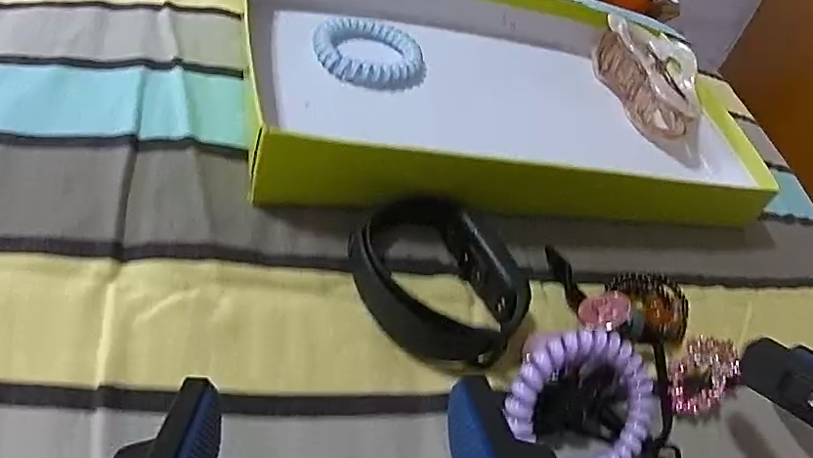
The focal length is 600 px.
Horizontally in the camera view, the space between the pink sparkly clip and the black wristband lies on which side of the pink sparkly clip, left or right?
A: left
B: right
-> A
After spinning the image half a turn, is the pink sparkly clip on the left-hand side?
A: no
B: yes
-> B
